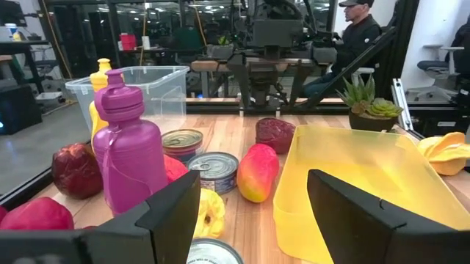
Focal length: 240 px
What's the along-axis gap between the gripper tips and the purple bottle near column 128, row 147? 120 mm ahead.
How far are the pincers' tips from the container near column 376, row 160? Approximately 391 mm.
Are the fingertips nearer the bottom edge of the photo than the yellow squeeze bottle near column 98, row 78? Yes.
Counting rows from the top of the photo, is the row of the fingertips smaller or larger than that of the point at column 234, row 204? The row number is smaller for the fingertips.
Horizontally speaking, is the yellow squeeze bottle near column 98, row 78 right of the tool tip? no
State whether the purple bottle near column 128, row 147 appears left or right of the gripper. I'd say left.
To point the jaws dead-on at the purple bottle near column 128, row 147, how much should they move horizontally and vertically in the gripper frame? Shift 118 mm left and 37 mm down.
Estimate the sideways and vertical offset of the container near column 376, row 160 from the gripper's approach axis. It's 237 mm right and 131 mm down.
